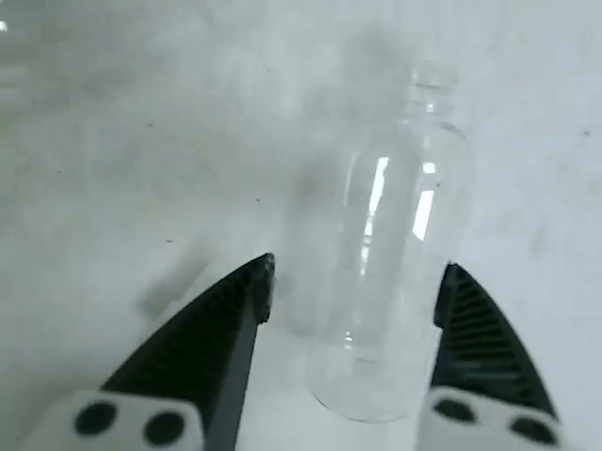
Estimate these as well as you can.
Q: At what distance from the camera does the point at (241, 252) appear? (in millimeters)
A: 170 millimeters
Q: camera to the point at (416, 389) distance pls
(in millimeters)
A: 187 millimeters
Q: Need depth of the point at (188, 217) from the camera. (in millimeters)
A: 166 millimeters
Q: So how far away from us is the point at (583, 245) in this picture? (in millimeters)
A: 171 millimeters
